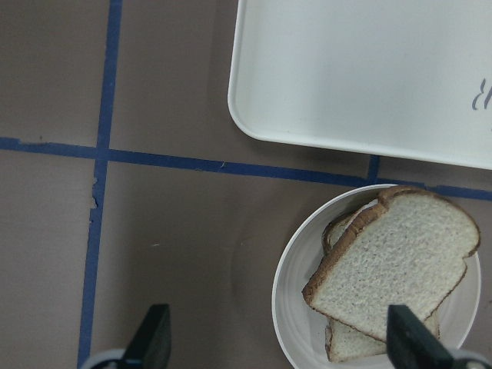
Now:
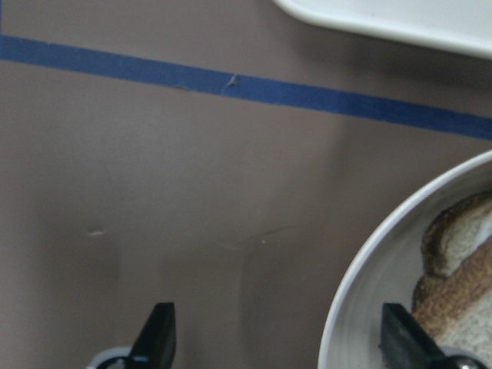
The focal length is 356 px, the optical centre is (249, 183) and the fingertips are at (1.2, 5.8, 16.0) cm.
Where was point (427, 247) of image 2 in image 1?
[323, 241]
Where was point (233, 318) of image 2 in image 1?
[227, 286]
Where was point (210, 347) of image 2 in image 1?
[215, 304]
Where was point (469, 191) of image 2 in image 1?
[341, 212]
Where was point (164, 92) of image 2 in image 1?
[189, 172]
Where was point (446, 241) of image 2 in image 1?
[329, 237]
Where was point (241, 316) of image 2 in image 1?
[232, 285]
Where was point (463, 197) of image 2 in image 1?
[337, 214]
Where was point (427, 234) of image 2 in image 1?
[323, 235]
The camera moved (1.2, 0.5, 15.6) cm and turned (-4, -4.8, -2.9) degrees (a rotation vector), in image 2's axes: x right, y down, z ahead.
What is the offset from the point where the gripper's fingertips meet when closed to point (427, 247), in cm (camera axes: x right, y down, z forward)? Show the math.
In image 1: (323, 241)
Lens distortion: small
With the camera's turn undone = (323, 241) rotated by (4, 4.8, 2.9) degrees = (351, 221)
Shift in x = 351 − 427 = -76 px
Pixels from centre = 351 − 249 = 102 px
Depth = (focal length × move right − pixels from centre × move ahead) / shift = (356 × 1.2 − 102 × 15.6) / (-76) = (427.2 − 1591.2) / (-76) = -1164 / (-76) = 15.3 cm
Right of the camera = (x − centre x) × depth / focal length = (427 − 249) × 15.3 / 356 = 7.7 cm
Down from the camera = (y − centre y) × depth / focal length = (247 − 183) × 15.3 / 356 = 2.8 cm
From the fingertips = (right, down, depth) − fingertips = (7.7, 2.8, 15.3) − (1.2, 5.8, 16.0) = (6.5, -3.0, -0.7) cm
Between the fingers? no
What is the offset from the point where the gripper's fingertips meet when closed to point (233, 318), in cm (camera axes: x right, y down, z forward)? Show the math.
In image 1: (227, 286)
Lens distortion: small
With the camera's turn undone = (227, 286) rotated by (4, 4.8, 2.9) degrees = (253, 259)
Shift in y = 259 − 318 = -59 px
Pixels from centre = 259 − 183 = 76 px
Depth = (focal length × move down − pixels from centre × move ahead) / shift = (356 × 0.5 − 76 × 15.6) / (-59) = (178 − 1185.6) / (-59) = -1007.6 / (-59) = 17.1 cm
Right of the camera = (x − centre x) × depth / focal length = (233 − 249) × 17.1 / 356 = -0.8 cm
Down from the camera = (y − centre y) × depth / focal length = (318 − 183) × 17.1 / 356 = 6.5 cm
From the fingertips = (right, down, depth) − fingertips = (-0.8, 6.5, 17.1) − (1.2, 5.8, 16.0) = (-2.0, 0.7, 1.1) cm
Between the fingers? maybe
